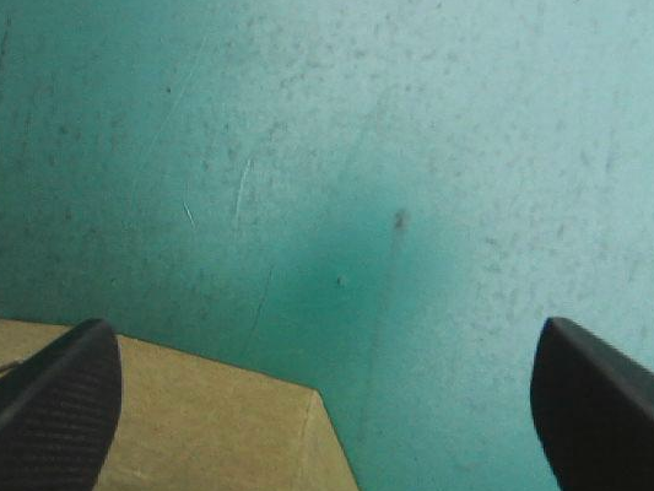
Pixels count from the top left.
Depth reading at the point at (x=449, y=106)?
26.0 centimetres
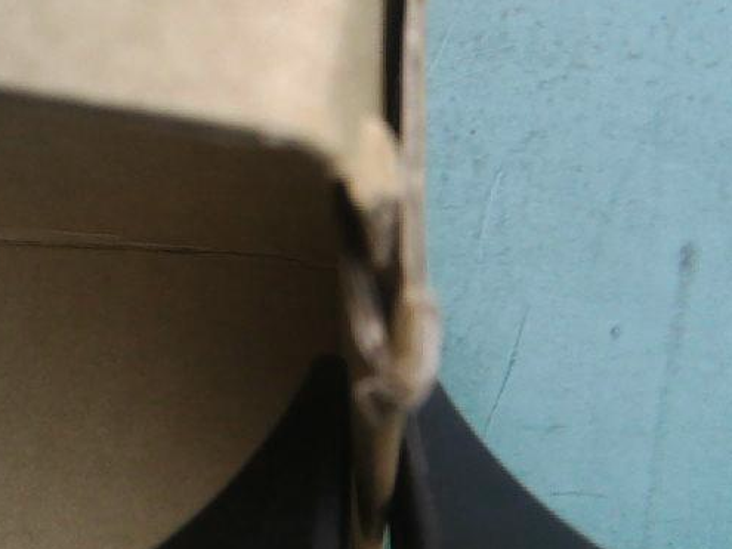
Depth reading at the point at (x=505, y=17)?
27.3 centimetres
